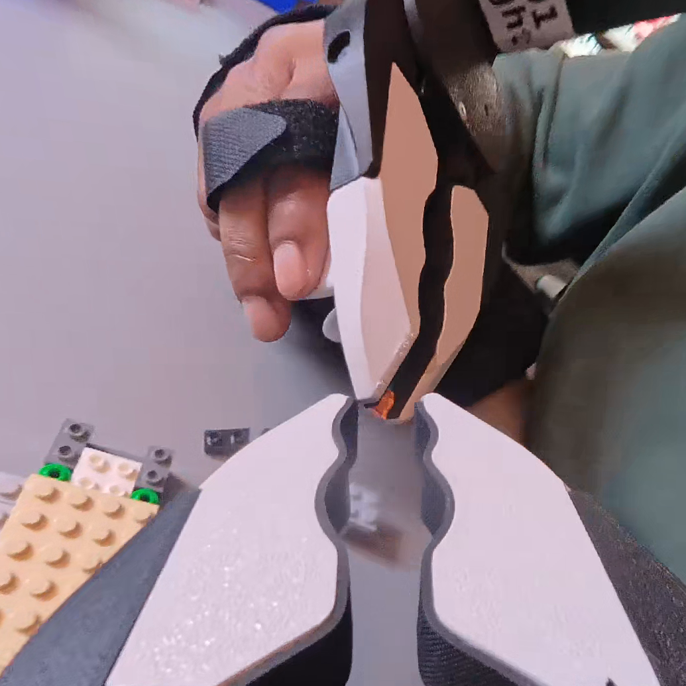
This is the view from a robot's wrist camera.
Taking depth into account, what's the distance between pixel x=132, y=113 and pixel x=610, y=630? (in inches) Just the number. 13.0
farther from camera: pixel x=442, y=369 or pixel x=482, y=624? pixel x=442, y=369
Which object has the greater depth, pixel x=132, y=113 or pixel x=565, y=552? pixel x=132, y=113
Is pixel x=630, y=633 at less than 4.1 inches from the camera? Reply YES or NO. YES
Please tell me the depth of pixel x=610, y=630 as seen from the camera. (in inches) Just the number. 2.4
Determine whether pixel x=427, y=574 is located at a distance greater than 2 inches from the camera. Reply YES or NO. YES
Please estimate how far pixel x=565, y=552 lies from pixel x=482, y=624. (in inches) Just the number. 0.8
